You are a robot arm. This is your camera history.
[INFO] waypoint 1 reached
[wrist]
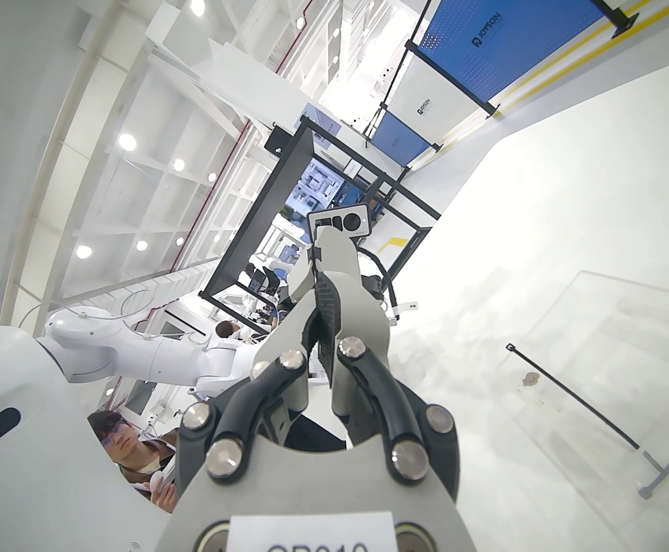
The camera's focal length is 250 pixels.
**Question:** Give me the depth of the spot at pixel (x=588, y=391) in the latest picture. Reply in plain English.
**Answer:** The spot at pixel (x=588, y=391) in the latest picture lies at roughly 16 cm from the camera.

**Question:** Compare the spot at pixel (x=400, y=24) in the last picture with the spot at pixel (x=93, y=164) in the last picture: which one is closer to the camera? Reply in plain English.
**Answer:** Checking the spot at pixel (x=400, y=24) in the last picture against the spot at pixel (x=93, y=164) in the last picture, the one with less depth is the spot at pixel (x=93, y=164) in the last picture.

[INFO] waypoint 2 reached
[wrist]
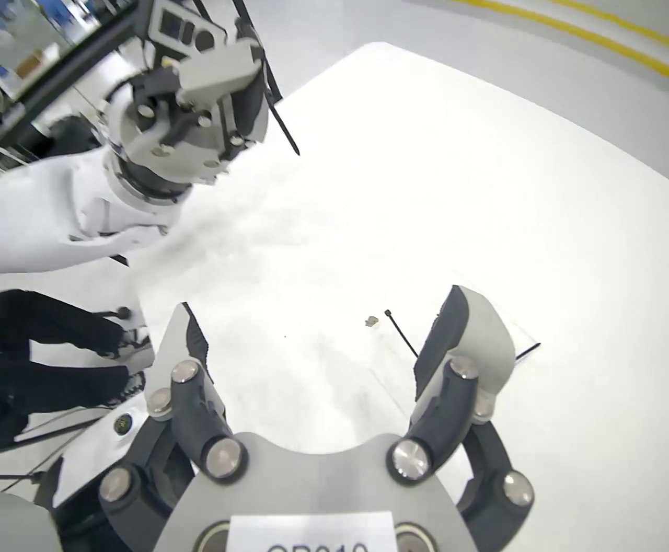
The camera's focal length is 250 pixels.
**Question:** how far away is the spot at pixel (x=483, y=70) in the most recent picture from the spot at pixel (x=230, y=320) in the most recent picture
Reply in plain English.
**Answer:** The segment joining the spot at pixel (x=230, y=320) in the most recent picture and the spot at pixel (x=483, y=70) in the most recent picture has a length of 119 cm.

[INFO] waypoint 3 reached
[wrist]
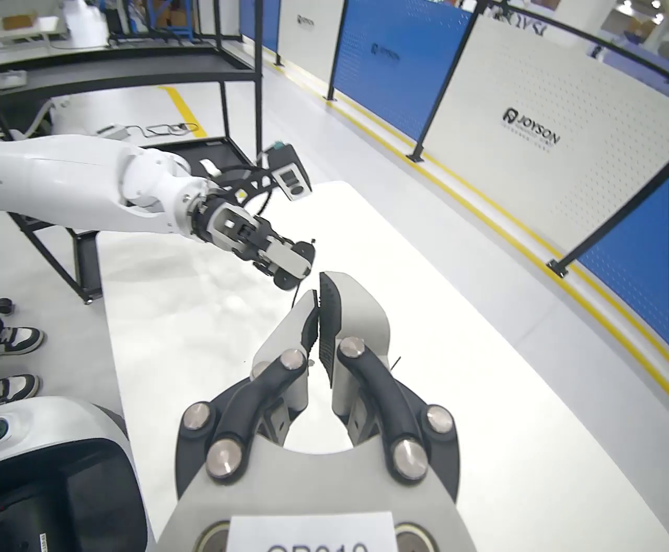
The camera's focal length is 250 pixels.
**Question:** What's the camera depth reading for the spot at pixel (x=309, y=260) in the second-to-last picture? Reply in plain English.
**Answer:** From the lens, the spot at pixel (x=309, y=260) in the second-to-last picture is about 32 cm away.

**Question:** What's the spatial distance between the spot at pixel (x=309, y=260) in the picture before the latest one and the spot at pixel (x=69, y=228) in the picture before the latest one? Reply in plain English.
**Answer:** The real-world distance between the spot at pixel (x=309, y=260) in the picture before the latest one and the spot at pixel (x=69, y=228) in the picture before the latest one is approximately 25 cm.

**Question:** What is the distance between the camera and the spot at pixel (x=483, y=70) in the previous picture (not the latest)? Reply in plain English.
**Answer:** Looking through the camera, the spot at pixel (x=483, y=70) in the previous picture (not the latest) is about 92 cm away.

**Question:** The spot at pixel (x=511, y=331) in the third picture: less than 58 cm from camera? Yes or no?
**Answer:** No

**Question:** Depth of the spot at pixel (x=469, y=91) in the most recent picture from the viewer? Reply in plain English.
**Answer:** The z-distance from the camera to the spot at pixel (x=469, y=91) in the most recent picture is 130 cm.

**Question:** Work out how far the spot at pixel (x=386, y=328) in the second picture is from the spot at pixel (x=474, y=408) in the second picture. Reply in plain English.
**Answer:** The segment joining the spot at pixel (x=386, y=328) in the second picture and the spot at pixel (x=474, y=408) in the second picture has a length of 20 cm.

